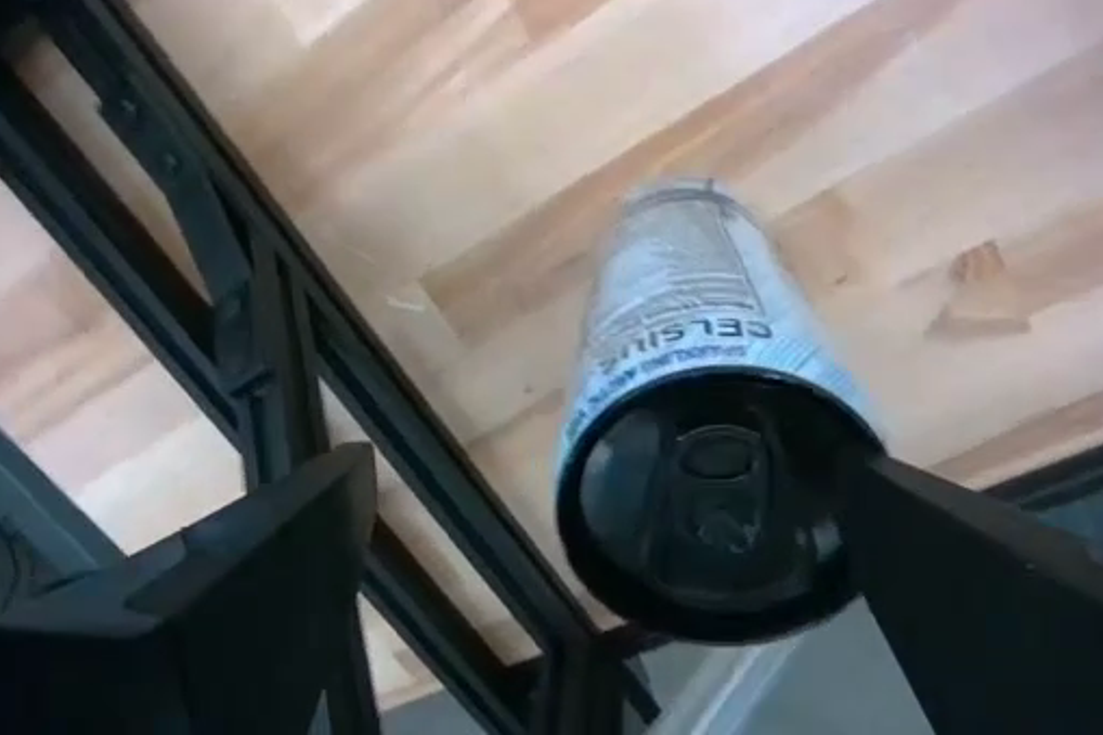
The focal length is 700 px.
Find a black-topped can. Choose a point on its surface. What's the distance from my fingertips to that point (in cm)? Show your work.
Where the fingertips would meet: at (606, 474), depth ≈ 11.0 cm
Black-topped can: at (716, 419), depth ≈ 10.8 cm
Ahead = object depth - fingertip depth = 10.8 - 11.0 = -0.2 cm
Right of the fingertips ≈ 1.7 cm
Down from the fingertips ≈ -0.9 cm
Total distance = sqrt(ahead^2 + right^2 + down^2) = sqrt((-0.2)^2 + 1.7^2 + (-0.9)^2) = 1.9 cm
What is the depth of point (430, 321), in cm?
27.5
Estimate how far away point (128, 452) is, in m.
0.320
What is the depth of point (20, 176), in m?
0.246
